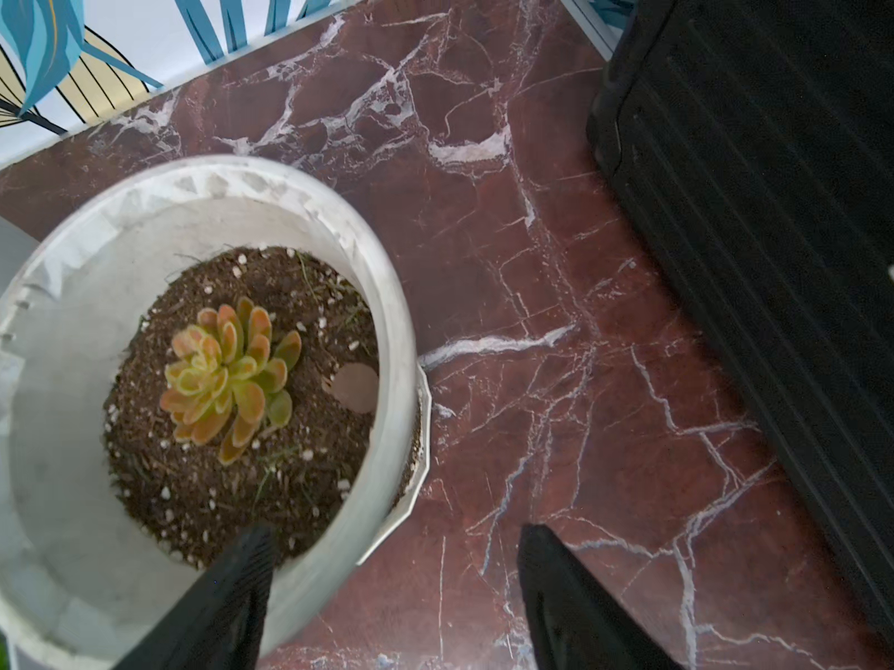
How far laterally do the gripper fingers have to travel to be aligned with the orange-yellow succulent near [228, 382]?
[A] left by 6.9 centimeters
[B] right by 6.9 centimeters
[A] left by 6.9 centimeters
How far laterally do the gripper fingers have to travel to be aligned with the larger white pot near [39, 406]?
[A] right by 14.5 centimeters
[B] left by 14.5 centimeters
[B] left by 14.5 centimeters
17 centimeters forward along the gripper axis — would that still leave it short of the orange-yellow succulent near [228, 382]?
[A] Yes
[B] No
[B] No
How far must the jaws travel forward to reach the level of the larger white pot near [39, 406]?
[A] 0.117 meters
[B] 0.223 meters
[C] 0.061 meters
[C] 0.061 meters
